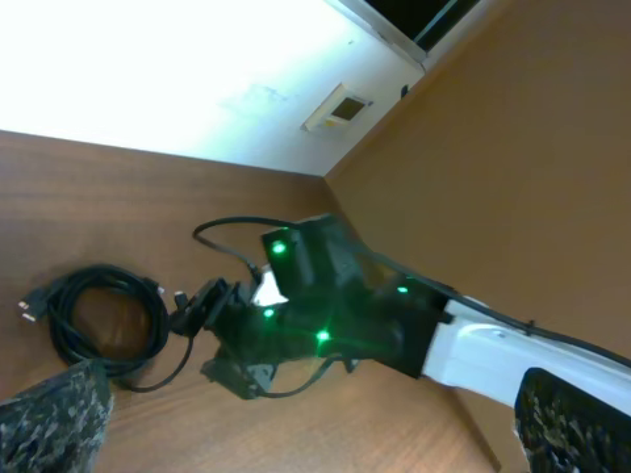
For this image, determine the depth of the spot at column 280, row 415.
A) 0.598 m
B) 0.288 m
A) 0.598 m
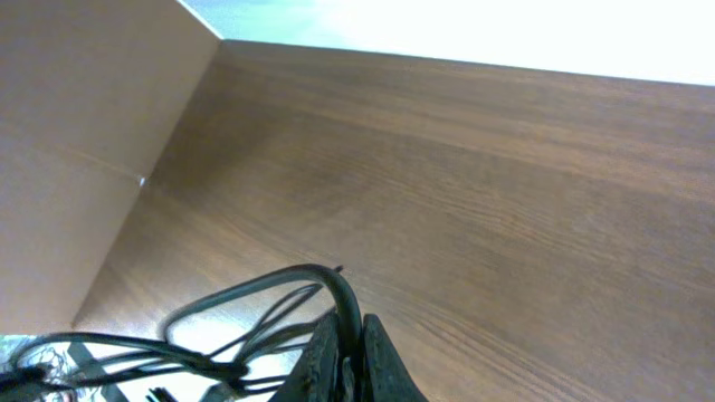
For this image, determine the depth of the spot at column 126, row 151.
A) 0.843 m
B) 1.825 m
A) 0.843 m
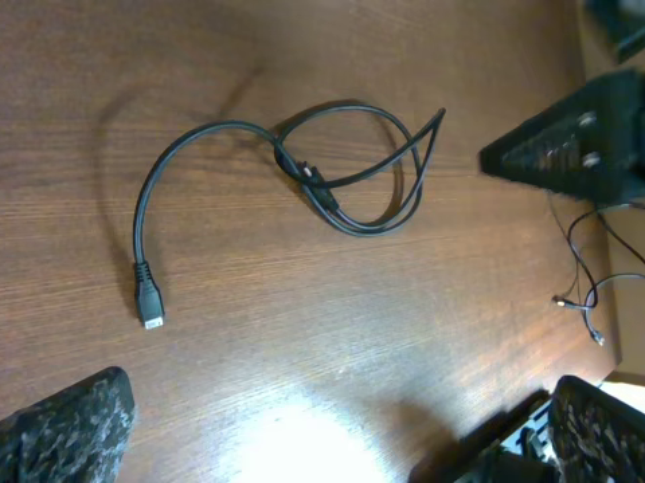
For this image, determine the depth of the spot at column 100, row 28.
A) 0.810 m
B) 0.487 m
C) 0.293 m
C) 0.293 m
